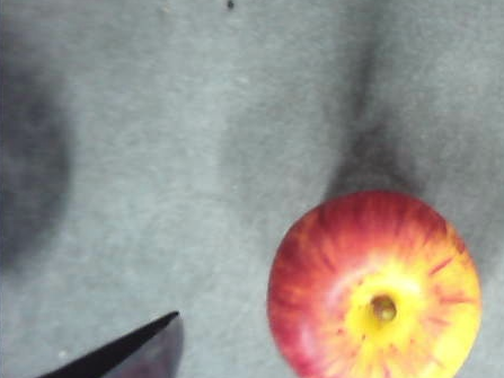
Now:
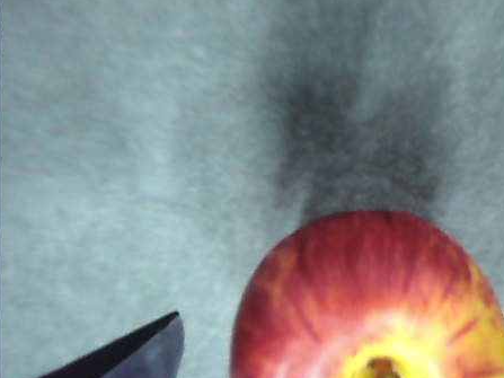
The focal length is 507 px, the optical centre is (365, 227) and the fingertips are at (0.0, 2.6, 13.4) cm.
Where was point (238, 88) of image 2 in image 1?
[272, 107]
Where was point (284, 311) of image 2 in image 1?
[309, 251]
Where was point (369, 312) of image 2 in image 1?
[370, 251]
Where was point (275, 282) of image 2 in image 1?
[302, 232]
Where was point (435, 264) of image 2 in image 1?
[419, 218]
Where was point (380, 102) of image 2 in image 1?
[381, 115]
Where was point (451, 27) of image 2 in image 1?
[434, 57]
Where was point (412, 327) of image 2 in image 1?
[401, 262]
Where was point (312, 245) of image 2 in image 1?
[329, 207]
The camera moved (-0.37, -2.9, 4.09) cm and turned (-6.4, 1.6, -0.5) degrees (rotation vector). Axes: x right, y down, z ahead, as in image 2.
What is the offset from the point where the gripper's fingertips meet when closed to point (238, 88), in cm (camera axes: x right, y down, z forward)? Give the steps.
Same point in image 1: (272, 107)
Lens distortion: small
Without the rotation = (272, 107) rotated by (6.4, -1.6, 0.5) degrees = (255, 44)
Parallax in y = 44 - 88 = -44 px
Pixels from centre = 44 - 227 = -183 px
Depth = (focal length × move down - pixels from centre × move ahead) / parallax = (507 × (-2.9) - (-183) × 4.09) / (-44) = (-1470.3 - (-748.47)) / (-44) = -721.83 / (-44) = 16.4 cm
Right of the camera = (x - centre x) × depth / focal length = (238 - 365) × 16.4 / 507 = -4.1 cm
Down from the camera = (y - centre y) × depth / focal length = (88 - 227) × 16.4 / 507 = -4.5 cm
From the fingertips = (right, down, depth) - fingertips = (-4.1, -4.5, 16.4) - (0.0, 2.6, 13.4) = (-4.1, -7.1, 3.0) cm
Between the fingers? no
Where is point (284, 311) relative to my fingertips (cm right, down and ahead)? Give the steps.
Same point in image 1: (309, 251)
Lens distortion: small
Without the rotation = (309, 251) rotated by (6.4, -1.6, 0.5) degrees = (295, 194)
Parallax in y = 194 - 311 = -117 px
Pixels from centre = 194 - 227 = -33 px
Depth = (focal length × move down - pixels from centre × move ahead) / parallax = (507 × (-2.9) - (-33) × 4.09) / (-117) = (-1470.3 - (-134.97)) / (-117) = -1335.33 / (-117) = 11.4 cm
Right of the camera = (x - centre x) × depth / focal length = (284 - 365) × 11.4 / 507 = -1.8 cm
Down from the camera = (y - centre y) × depth / focal length = (311 - 227) × 11.4 / 507 = 1.9 cm
From the fingertips = (right, down, depth) - fingertips = (-1.8, 1.9, 11.4) - (0.0, 2.6, 13.4) = (-1.8, -0.7, -2.0) cm
Between the fingers? maybe
